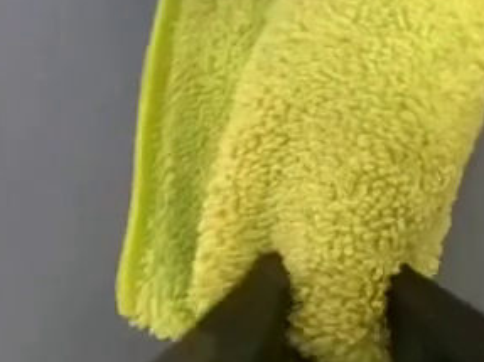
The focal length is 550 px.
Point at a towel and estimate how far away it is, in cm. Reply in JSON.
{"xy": [334, 7], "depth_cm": 10.8}
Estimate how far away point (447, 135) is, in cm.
10.2
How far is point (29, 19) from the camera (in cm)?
15.3
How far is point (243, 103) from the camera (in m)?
0.108
